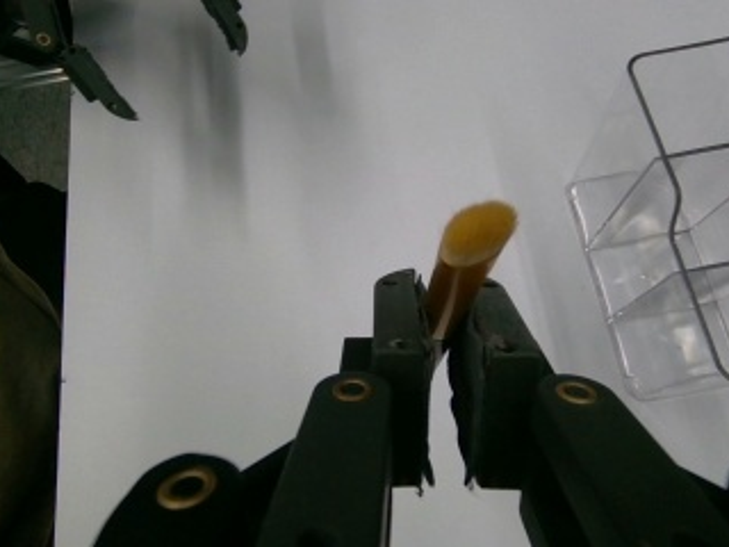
Measure how far the surface at <201, 226> and the surface at <342, 33> are from each other. (in inches) -> 6.5 inches
Who is nearer to the camera, the surface at <477, 156> or the surface at <342, 33>? -> The surface at <477, 156>
Is the camera closer to the surface at <201, 226> than to the surface at <21, 292>? -> Yes
